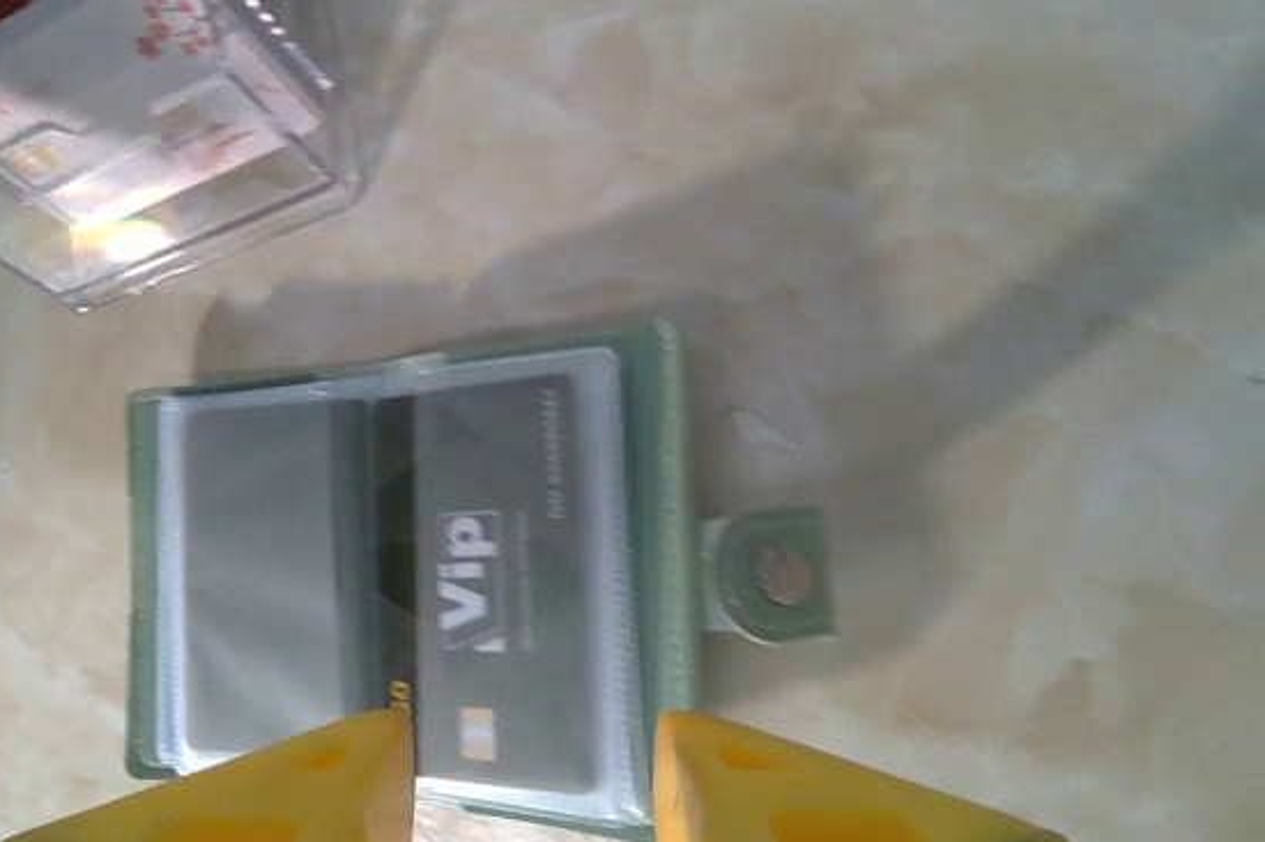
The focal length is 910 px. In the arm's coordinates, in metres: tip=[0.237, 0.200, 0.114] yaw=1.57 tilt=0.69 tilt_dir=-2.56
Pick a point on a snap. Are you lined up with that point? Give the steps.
Snap: pixel (773, 578)
Going straight down, the gripper lands at: (742, 634)
Offset right in the picture ≈ 0.014 m
Offset up in the picture ≈ 0.015 m
Picture right, in the arm's axes = (cos(yaw), sin(yaw)) = (cos(1.57), sin(1.57)) = (0.001, 1.000)
Picture up, in the arm's axes = (-sin(yaw), cos(yaw)) = (-1.000, 0.001)
Move = offset right * picture right + offset up * picture up = 0.014 * (0.001, 1.000) + 0.015 * (-1.000, 0.001) = (-0.015, 0.014) m
Goal = tip + move = (0.237, 0.200) + (-0.015, 0.014) = (0.222, 0.214) m
Length of the move = sqrt((-0.015)^2 + 0.014^2) = 0.021 m
Lined up (within 0.02 m)? 0.021 >= 0.02, so no
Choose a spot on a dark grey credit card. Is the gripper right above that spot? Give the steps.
Dark grey credit card: pixel (507, 578)
Going straight down, the gripper lands at: (742, 634)
Offset right in the picture ≈ -0.048 m
Offset up in the picture ≈ 0.012 m
Picture right, in the arm's axes = (cos(yaw), sin(yaw)) = (cos(1.57), sin(1.57)) = (0.001, 1.000)
Picture up, in the arm's axes = (-sin(yaw), cos(yaw)) = (-1.000, 0.001)
Move = offset right * picture right + offset up * picture up = -0.048 * (0.001, 1.000) + 0.012 * (-1.000, 0.001) = (-0.012, -0.048) m
Goal = tip + move = (0.237, 0.200) + (-0.012, -0.048) = (0.225, 0.152) m
Length of the move = sqrt((-0.012)^2 + (-0.048)^2) = 0.049 m
Lined up (within 0.02 m)? 0.049 >= 0.02, so no
